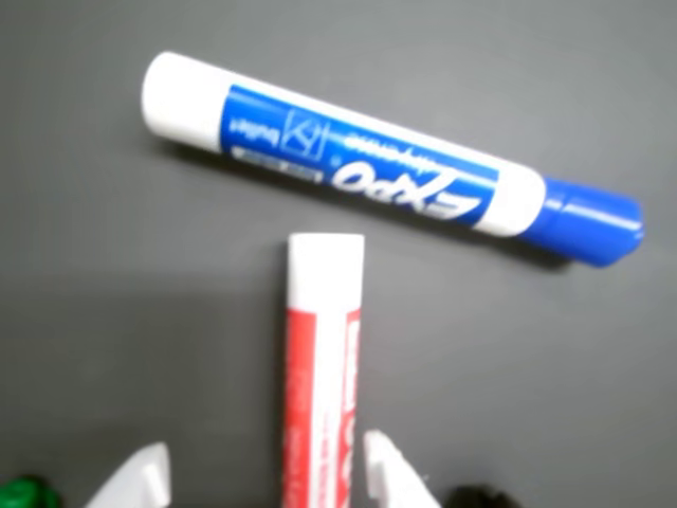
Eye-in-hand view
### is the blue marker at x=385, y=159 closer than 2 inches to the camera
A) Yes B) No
B)

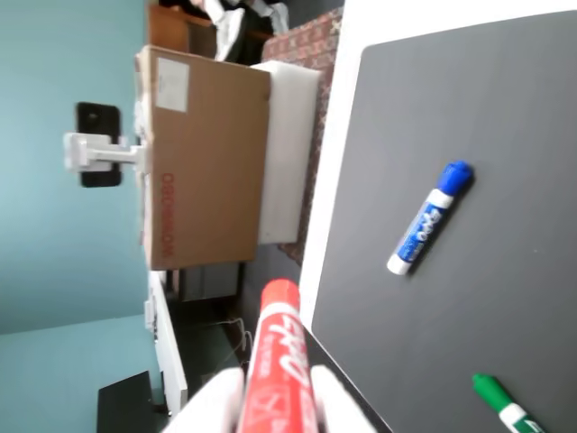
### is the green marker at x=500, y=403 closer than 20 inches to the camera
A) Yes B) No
A)

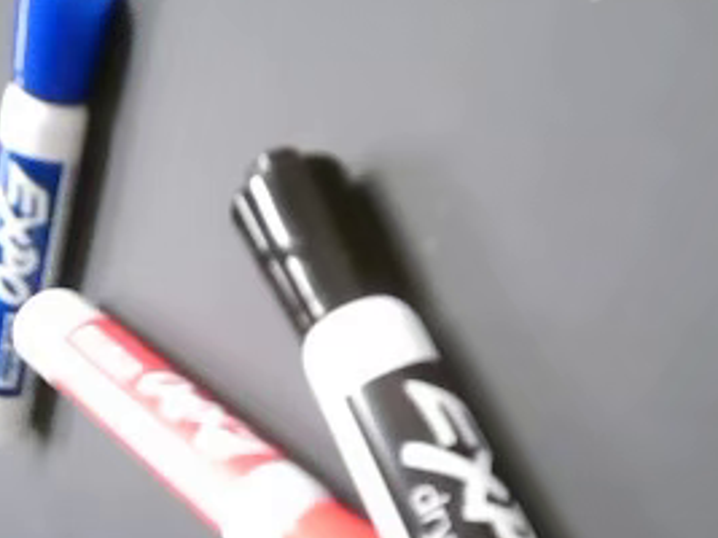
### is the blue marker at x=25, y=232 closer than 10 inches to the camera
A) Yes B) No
A)

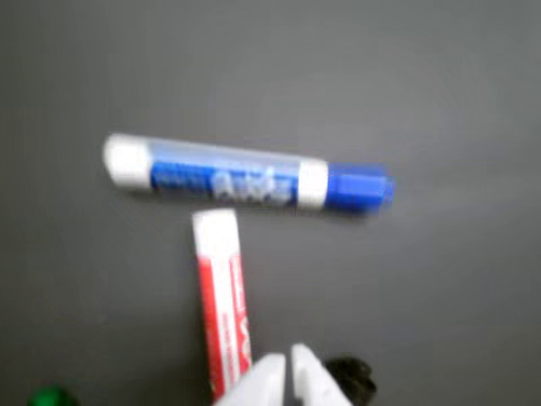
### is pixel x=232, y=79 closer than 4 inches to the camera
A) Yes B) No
B)

